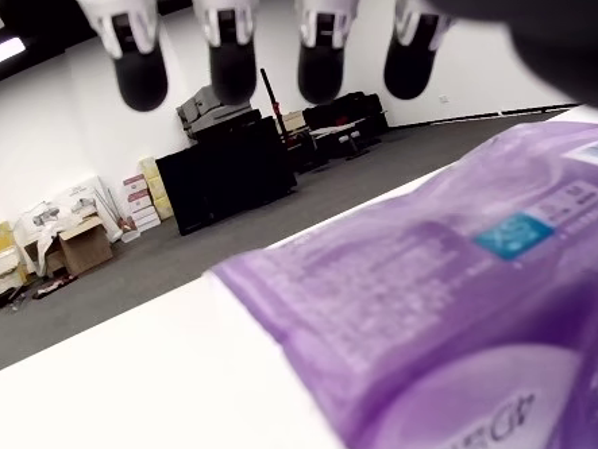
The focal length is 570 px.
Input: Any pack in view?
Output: yes
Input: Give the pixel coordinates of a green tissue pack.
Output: I don't see a green tissue pack.
